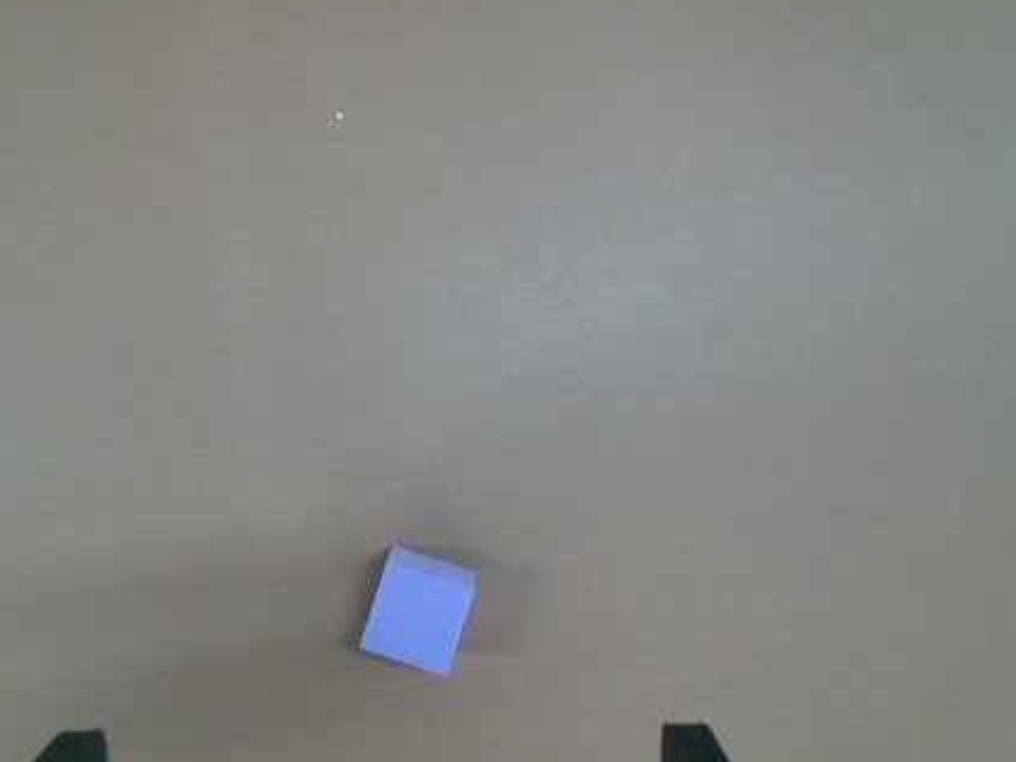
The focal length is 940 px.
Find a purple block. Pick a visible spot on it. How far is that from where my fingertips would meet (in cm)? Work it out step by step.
Where the fingertips would meet: pixel (387, 743), depth ≈ 16.4 cm
Purple block: pixel (424, 598), depth ≈ 59.8 cm
Forward = object depth - fingertip depth = 59.8 - 16.4 = 43.4 cm
Right of the fingertips ≈ -0.5 cm
Down from the fingertips ≈ 6.5 cm
Straight-line distance = √(forward² + right² + down²) = √(43.4² + (-0.5)² + 6.5²) = 43.9 cm
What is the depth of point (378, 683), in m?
0.656
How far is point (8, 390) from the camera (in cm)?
65.8
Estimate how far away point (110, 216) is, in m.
0.656
